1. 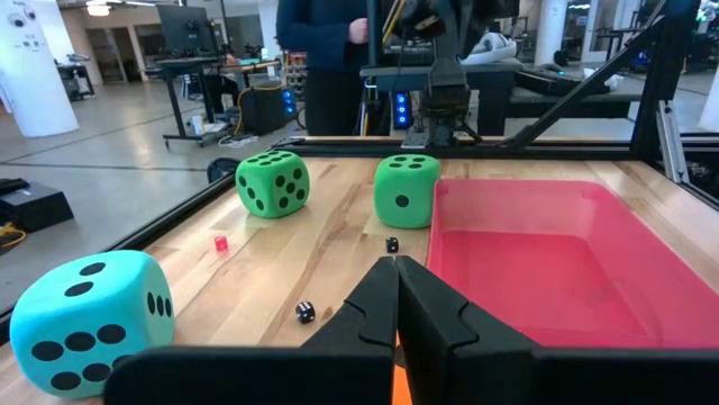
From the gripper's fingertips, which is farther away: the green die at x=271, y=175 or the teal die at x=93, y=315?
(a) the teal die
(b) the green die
b
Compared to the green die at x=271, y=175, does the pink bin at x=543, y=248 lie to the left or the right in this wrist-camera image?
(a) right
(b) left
a
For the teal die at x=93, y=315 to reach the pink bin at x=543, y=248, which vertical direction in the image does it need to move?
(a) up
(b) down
a
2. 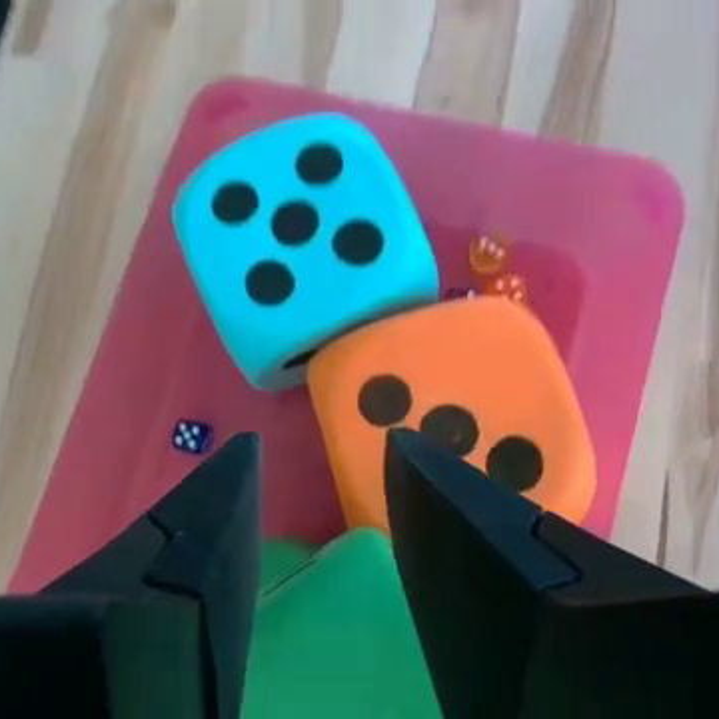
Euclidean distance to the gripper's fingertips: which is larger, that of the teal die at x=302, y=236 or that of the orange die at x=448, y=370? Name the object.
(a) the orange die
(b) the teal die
b
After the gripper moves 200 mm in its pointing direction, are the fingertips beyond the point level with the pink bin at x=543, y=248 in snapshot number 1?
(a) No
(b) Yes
a
